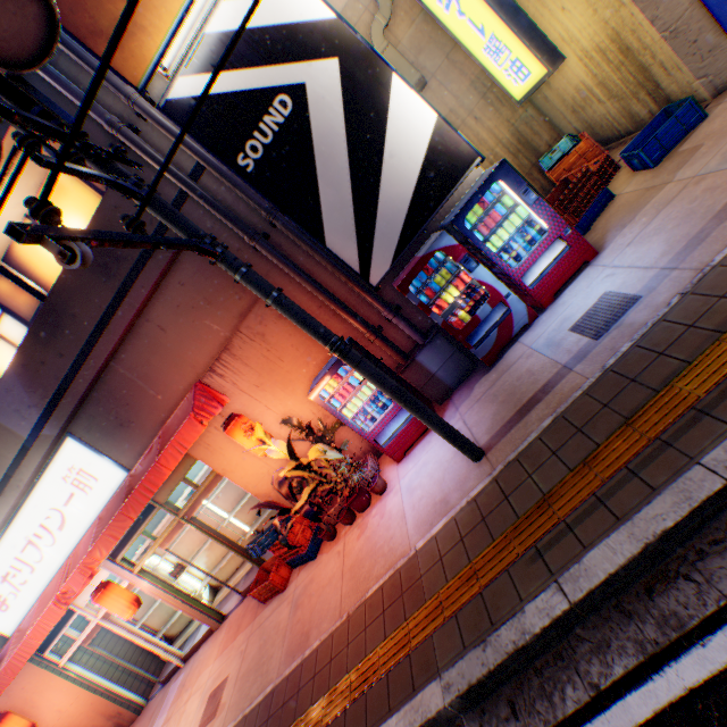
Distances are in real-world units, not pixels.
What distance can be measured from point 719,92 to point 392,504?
8.21 m

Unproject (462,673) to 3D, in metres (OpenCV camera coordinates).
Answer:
(0.84, 2.61, 3.06)

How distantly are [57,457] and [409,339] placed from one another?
783cm

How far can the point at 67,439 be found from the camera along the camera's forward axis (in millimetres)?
7625

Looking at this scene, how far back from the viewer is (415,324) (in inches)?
265

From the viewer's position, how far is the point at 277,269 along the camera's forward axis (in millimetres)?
6449

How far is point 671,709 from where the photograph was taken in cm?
211

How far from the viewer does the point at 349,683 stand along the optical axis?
4070mm

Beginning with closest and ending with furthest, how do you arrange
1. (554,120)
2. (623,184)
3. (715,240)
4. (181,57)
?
(715,240) < (181,57) < (623,184) < (554,120)

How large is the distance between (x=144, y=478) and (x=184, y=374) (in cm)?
203

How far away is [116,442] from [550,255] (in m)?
9.02

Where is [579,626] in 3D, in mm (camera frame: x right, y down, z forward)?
(1636, 1988, 2748)

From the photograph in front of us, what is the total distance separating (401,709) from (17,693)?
486 inches

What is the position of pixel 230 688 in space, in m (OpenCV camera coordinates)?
(-2.34, 5.70, 6.36)

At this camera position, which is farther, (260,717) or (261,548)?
(261,548)

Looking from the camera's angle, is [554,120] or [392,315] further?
[554,120]

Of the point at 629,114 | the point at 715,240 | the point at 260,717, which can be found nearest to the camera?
the point at 715,240

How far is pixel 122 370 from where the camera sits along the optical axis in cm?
727

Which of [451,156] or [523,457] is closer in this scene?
[523,457]

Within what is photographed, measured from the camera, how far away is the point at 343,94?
5.54 metres

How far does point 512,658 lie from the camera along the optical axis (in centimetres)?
286

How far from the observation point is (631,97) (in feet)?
21.9

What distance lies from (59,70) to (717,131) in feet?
31.9
